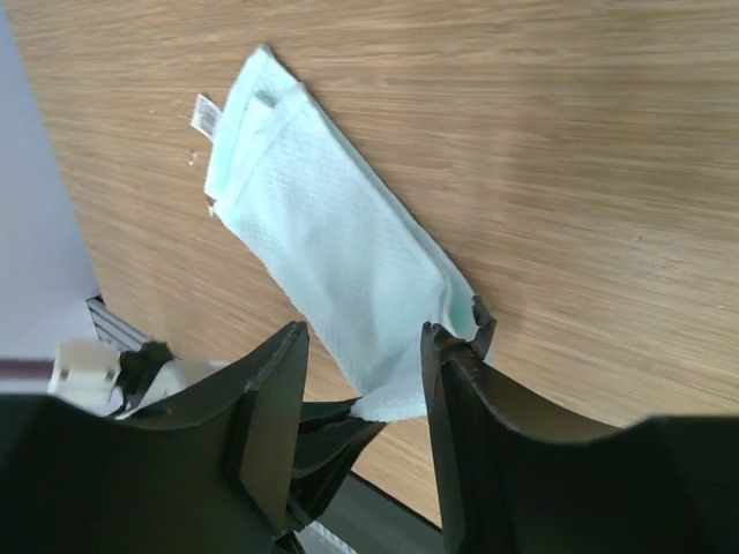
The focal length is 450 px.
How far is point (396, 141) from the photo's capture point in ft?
0.802

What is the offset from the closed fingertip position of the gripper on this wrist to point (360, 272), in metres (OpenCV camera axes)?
(-0.004, -0.020, 0.138)

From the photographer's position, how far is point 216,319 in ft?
1.507

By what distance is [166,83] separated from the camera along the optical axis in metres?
0.359

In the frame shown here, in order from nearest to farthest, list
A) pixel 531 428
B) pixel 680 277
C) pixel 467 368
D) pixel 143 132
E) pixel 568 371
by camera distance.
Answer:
pixel 531 428 → pixel 467 368 → pixel 680 277 → pixel 568 371 → pixel 143 132

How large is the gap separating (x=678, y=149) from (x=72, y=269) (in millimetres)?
781

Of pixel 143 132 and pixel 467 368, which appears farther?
pixel 143 132

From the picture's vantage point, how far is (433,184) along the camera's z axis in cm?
24.0

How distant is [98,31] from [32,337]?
0.501 m

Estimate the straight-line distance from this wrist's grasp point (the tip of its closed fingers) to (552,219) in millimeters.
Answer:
113

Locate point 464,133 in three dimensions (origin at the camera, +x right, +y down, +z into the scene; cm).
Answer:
(4.5, -6.9, 21.8)

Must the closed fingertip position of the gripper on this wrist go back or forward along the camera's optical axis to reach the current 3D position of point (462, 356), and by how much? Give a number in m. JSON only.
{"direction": "back", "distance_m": 0.040}

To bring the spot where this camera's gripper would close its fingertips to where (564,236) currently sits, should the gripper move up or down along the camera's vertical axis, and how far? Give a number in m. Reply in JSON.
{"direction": "up", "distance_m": 0.037}

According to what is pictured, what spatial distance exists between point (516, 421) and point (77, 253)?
784 mm

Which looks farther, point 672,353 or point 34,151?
point 34,151

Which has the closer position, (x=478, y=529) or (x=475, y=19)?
(x=478, y=529)

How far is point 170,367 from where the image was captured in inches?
5.86

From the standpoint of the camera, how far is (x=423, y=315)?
26.5 centimetres

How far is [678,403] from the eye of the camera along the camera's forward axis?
0.203 meters

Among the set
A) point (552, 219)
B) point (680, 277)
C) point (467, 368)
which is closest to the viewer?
point (467, 368)

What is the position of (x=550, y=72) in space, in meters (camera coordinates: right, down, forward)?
(0.074, -0.084, 0.185)

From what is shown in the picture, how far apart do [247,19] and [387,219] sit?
15.5 cm

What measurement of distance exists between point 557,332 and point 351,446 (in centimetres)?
13.1

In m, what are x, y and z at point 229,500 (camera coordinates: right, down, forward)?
(-0.021, 0.033, 0.067)

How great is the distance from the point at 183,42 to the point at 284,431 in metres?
0.325

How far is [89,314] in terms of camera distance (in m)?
0.734

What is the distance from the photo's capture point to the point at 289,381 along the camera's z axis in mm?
109
